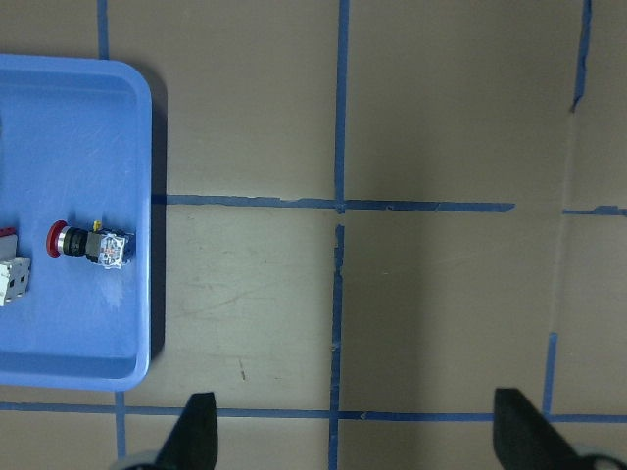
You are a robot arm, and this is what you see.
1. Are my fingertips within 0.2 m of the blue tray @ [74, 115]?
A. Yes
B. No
B. No
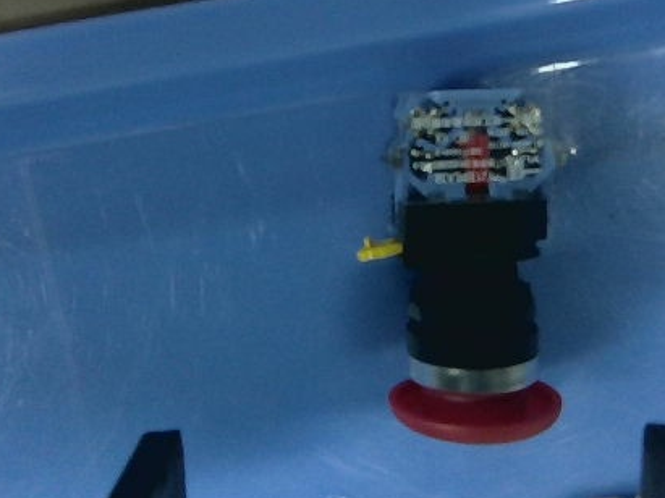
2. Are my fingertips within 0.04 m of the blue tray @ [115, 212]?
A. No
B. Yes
A. No
